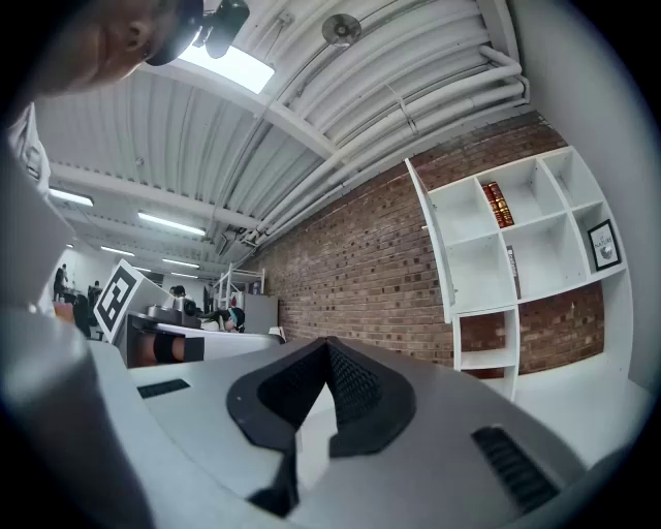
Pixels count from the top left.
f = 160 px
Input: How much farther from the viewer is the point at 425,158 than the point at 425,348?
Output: Roughly 19.6 centimeters farther from the camera.
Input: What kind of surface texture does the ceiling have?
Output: Ridged, corrugated panels
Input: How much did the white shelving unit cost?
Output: I can't tell what the shelving unit cost from this photo.
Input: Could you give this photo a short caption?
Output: Gripper facing white shelves in a workshop
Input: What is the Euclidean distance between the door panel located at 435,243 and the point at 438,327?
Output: About 71.1 centimeters, straight-line.
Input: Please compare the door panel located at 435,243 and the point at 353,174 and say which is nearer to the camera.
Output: The door panel located at 435,243 is closest.
